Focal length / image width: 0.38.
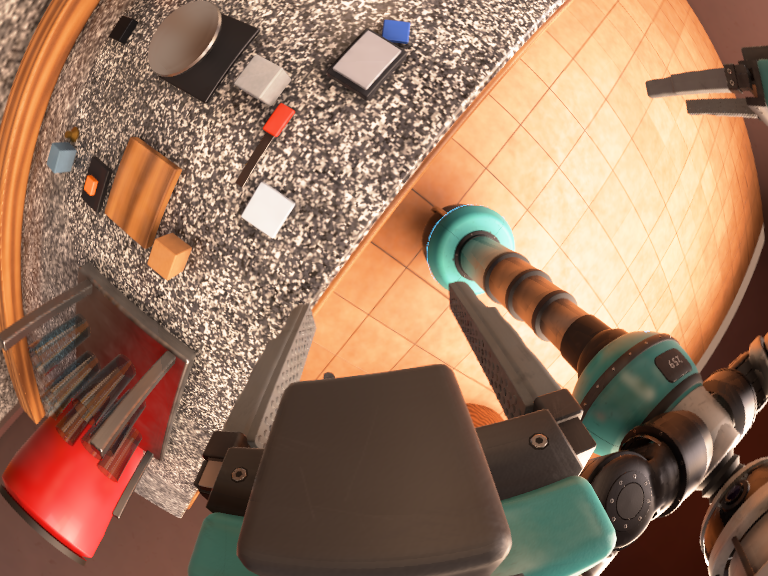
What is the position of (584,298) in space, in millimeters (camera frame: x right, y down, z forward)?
(1309, 69, 1574)

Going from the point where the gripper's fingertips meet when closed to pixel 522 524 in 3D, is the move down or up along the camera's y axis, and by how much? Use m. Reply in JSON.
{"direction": "down", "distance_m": 0.030}

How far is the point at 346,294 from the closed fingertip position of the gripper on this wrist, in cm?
131.7

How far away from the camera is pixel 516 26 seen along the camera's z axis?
291 mm

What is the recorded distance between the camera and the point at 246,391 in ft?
0.31

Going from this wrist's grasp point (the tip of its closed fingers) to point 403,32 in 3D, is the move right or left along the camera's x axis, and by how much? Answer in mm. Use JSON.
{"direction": "right", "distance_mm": 29}

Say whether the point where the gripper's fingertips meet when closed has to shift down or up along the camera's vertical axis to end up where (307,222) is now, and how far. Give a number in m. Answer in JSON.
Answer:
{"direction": "up", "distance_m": 0.104}

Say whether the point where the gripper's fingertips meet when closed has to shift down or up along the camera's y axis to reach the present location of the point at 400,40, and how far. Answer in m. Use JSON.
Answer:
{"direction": "up", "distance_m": 0.355}

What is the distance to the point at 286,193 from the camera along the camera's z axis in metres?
0.38

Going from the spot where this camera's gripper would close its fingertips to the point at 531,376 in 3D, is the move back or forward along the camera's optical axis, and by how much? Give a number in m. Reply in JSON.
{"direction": "back", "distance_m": 0.087}

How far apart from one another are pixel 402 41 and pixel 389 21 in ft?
0.13

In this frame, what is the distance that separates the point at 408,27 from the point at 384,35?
0.124 feet

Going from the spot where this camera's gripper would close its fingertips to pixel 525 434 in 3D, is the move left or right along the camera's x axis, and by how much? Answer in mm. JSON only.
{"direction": "right", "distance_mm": 33}

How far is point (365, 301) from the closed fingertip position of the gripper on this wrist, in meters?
1.33

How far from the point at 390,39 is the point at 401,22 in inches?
1.40

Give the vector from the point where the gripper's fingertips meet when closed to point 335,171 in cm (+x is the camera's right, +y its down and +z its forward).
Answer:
(-6.5, -17.1, 20.5)

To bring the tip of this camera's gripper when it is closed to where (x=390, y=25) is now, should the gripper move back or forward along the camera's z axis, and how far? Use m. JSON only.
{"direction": "forward", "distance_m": 0.119}

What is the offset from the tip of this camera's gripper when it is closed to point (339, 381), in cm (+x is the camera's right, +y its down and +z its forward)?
(-0.6, 0.6, -12.0)

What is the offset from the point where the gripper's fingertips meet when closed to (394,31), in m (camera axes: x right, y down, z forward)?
(0.017, -0.369, 0.123)

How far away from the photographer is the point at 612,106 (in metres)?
1.12
